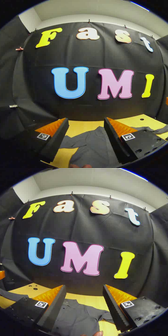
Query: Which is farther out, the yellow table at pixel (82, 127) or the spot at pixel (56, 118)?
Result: spot at pixel (56, 118)
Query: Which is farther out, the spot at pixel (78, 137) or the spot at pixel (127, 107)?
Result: spot at pixel (127, 107)
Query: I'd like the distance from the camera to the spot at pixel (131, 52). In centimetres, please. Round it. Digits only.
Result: 61
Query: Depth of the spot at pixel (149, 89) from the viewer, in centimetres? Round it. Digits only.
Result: 62
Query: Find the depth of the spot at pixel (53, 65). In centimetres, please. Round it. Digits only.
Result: 65
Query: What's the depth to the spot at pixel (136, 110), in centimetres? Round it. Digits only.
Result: 65
